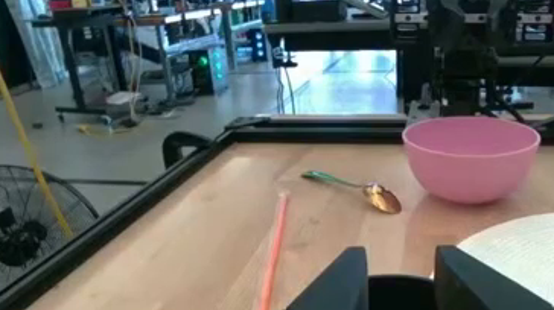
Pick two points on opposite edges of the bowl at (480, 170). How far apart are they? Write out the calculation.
Physical size ~ 13.0 cm
Edge pixels: (408, 160), (533, 160)
Size in pixels = 533 - 408 = 125 px
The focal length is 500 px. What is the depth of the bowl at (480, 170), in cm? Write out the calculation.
Depth = focal length * physical size / size in pixels = 500 * 13.0 / 125 = 52.0 cm
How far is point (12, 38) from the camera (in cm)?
510.1
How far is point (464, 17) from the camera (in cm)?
53.7
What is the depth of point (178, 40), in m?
4.896
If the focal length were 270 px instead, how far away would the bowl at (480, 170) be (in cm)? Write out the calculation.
Depth = focal length * physical size / size in pixels = 270 * 13.0 / 125 = 28.1 cm
